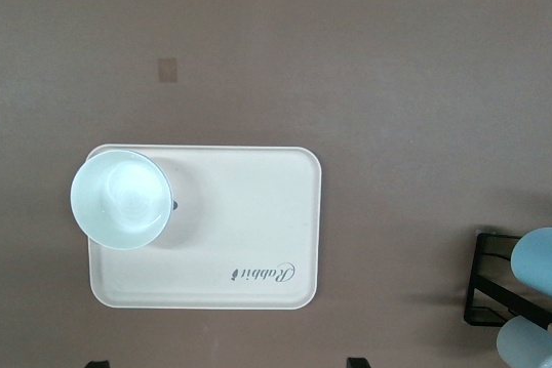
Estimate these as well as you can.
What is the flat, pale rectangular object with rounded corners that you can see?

It is a tray.

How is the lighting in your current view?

The scene is lit well enough to see clearly, with soft shadows and slightly darker areas toward the edges.

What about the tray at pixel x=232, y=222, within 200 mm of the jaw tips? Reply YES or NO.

NO

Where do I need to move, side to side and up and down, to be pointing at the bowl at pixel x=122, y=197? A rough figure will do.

161 mm to the left / 56 mm up

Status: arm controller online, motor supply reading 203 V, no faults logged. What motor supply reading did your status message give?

The motor supply reading was 203 V.

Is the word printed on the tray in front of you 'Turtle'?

No, the word printed on the tray is 'Rabbit'.

